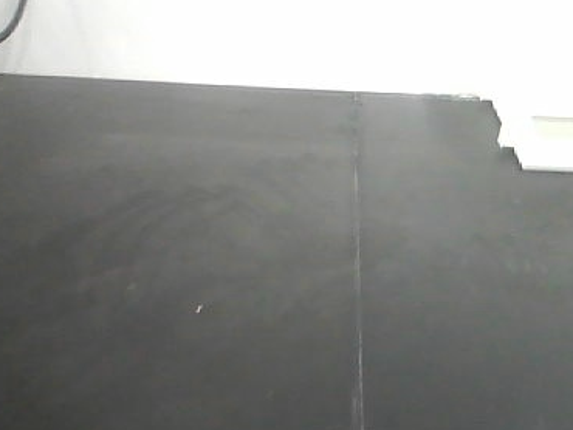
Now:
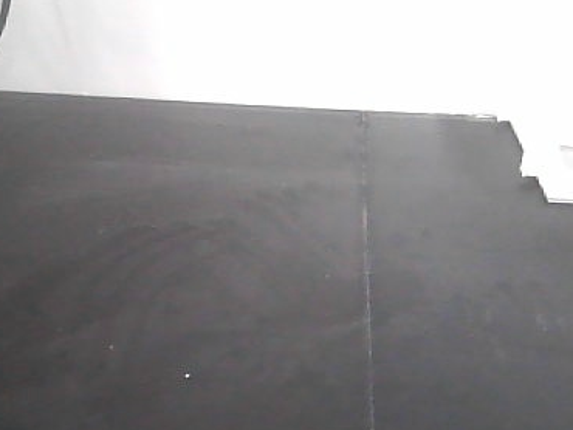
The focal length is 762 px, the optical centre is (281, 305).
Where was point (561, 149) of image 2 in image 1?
[533, 119]
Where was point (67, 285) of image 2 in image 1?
[89, 237]
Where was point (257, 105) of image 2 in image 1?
[257, 87]
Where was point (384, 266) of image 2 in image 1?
[373, 222]
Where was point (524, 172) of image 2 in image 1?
[501, 143]
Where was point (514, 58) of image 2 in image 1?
[496, 41]
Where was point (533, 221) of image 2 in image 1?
[508, 185]
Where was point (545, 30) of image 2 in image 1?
[524, 15]
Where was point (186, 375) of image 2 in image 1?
[198, 308]
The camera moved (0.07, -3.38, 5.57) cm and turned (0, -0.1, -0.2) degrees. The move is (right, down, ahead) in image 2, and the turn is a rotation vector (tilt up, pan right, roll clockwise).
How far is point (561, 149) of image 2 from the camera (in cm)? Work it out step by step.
Same point in image 1: (533, 119)
Lens distortion: small
Without the rotation = (533, 119) rotated by (0, 0.1, 0.2) degrees = (535, 120)
Disparity in y = 120 - 149 = -29 px
Pixels from centre = 120 - 305 = -185 px
Depth = (focal length * move down - pixels from centre * move ahead) / disparity = (762 * (-3.38) - (-185) * 5.57) / (-29) = (-2575.56 - (-1030.45)) / (-29) = -1545.11 / (-29) = 53.3 cm
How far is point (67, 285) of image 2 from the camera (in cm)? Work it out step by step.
Same point in image 1: (89, 237)
Lens distortion: small
Without the rotation = (89, 237) rotated by (0, 0.1, 0.2) degrees = (91, 236)
Disparity in y = 236 - 285 = -49 px
Pixels from centre = 236 - 305 = -69 px
Depth = (focal length * move down - pixels from centre * move ahead) / disparity = (762 * (-3.38) - (-69) * 5.57) / (-49) = (-2575.56 - (-384.33)) / (-49) = -2191.23 / (-49) = 44.7 cm
